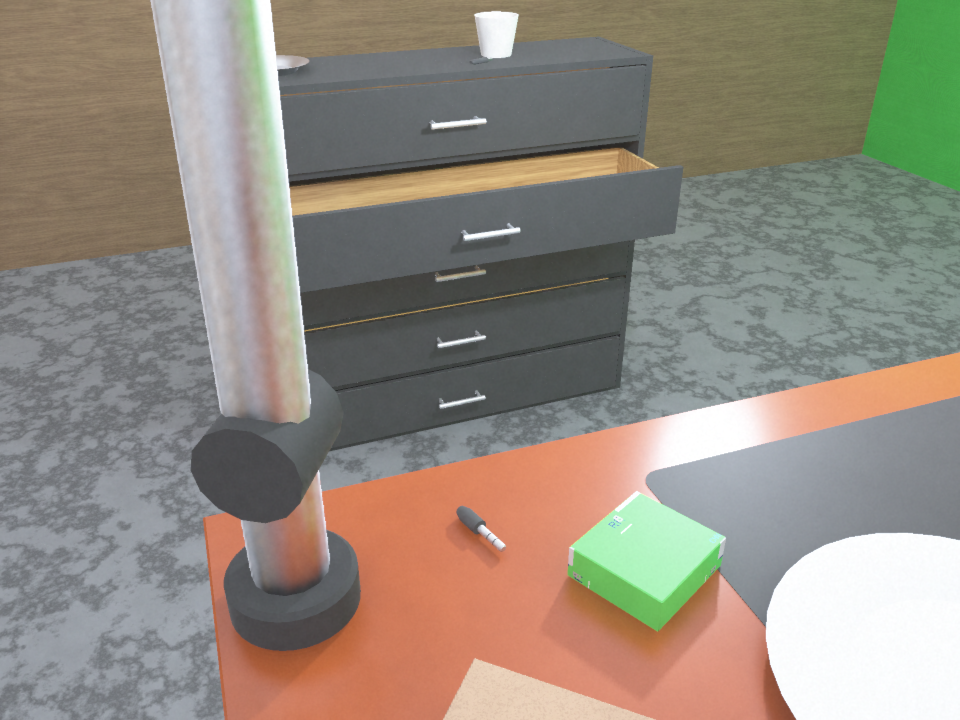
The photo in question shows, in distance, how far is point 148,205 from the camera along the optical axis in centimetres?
291.8

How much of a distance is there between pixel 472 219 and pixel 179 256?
1.710 m

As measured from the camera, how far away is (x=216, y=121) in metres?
0.396

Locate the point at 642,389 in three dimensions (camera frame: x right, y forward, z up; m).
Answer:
(0.427, 2.201, -0.077)

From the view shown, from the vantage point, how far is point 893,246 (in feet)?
9.912

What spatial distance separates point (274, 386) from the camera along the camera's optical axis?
47.6cm

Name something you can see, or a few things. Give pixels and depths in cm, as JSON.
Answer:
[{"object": "box", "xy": [646, 559], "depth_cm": 59.3}]

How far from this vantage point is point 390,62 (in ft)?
5.660

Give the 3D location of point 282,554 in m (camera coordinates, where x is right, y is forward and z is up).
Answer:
(-0.127, 0.539, -0.125)

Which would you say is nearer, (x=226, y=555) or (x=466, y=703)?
(x=466, y=703)

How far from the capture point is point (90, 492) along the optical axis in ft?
6.045

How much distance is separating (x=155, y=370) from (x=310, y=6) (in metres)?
1.353

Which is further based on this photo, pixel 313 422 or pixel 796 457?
pixel 796 457

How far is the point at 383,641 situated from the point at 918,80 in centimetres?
388.1

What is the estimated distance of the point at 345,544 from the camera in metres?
0.599

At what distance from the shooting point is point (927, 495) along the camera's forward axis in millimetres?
698

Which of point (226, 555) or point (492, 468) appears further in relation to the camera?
point (492, 468)

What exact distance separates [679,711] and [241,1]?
0.467 m
